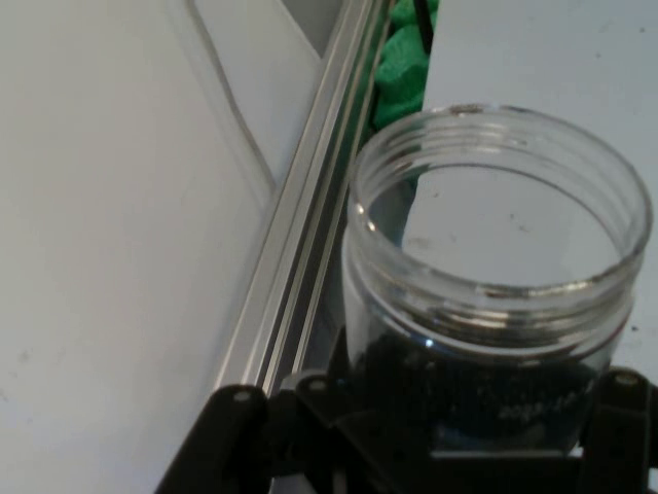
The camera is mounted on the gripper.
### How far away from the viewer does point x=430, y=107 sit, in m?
0.594m

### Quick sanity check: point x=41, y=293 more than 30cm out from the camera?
yes

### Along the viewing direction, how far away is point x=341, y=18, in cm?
89.9cm

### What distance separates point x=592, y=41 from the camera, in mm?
515mm

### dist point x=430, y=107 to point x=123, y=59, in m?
0.288m

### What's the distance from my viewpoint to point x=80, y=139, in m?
0.517m

